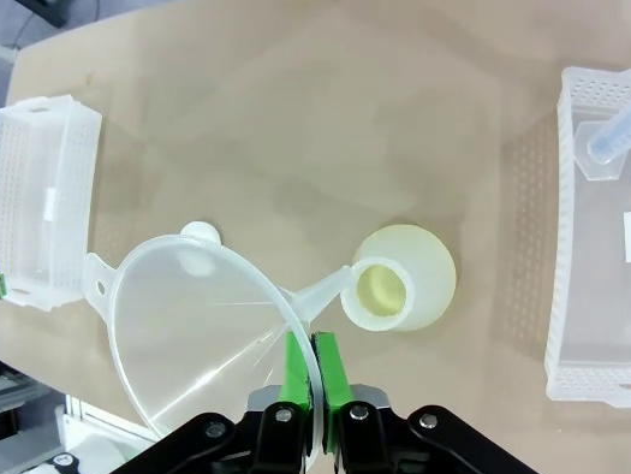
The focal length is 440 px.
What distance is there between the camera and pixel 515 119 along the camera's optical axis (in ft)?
1.31

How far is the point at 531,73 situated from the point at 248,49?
1.057 ft

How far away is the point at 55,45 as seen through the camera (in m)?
0.60

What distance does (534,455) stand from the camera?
1.258ft

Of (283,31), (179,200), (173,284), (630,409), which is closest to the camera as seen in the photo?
(173,284)

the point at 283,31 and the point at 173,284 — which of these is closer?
the point at 173,284

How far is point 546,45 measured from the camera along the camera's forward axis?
386 mm

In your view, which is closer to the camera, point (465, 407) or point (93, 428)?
point (465, 407)

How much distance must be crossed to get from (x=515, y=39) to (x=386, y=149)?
187 mm

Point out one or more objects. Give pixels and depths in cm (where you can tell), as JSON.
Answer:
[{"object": "flask", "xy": [400, 280]}, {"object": "funnel", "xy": [200, 327], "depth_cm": 17.7}]

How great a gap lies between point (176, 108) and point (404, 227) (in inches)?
12.51

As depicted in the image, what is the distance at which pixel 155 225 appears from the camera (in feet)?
1.72

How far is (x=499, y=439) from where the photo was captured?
39.6 centimetres

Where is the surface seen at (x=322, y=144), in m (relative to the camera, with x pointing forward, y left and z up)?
(0.458, -0.008, 0.098)

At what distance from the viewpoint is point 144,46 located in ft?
1.75

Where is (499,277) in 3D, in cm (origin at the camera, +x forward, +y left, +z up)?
(40.3, -18.1, -3.9)

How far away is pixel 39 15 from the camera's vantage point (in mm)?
1644

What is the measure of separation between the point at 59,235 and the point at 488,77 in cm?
55.3
